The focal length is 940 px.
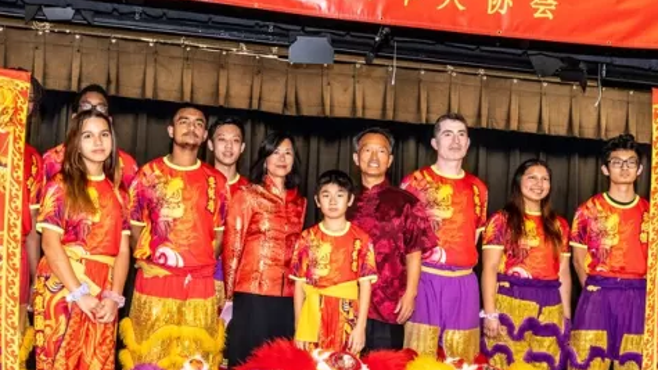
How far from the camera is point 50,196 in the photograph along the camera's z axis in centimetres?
386

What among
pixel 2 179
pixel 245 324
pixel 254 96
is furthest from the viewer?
pixel 254 96

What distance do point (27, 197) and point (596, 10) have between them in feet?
8.66

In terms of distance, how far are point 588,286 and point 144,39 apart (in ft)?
12.7

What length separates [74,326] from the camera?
151 inches

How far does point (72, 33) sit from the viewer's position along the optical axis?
6986 mm

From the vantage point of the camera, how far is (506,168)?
27.6 ft

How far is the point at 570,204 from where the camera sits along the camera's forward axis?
27.5 ft

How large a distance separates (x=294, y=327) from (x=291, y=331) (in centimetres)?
10

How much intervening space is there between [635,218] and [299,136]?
12.5 feet

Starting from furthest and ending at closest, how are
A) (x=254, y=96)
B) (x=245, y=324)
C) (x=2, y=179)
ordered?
1. (x=254, y=96)
2. (x=245, y=324)
3. (x=2, y=179)

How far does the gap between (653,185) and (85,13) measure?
3818 mm

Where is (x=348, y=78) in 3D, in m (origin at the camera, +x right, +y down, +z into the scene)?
(0.15, -0.83, 7.34)

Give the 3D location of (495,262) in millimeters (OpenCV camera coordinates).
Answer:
(868, 405, 4884)

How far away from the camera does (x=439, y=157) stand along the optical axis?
4.76 meters

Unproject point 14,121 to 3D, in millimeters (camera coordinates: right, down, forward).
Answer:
(-1309, -265, 3969)

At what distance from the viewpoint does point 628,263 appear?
468 centimetres

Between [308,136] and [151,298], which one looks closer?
[151,298]

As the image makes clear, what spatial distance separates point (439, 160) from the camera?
15.6 feet

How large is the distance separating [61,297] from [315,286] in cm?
110

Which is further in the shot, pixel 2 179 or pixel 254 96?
pixel 254 96

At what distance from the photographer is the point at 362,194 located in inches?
185
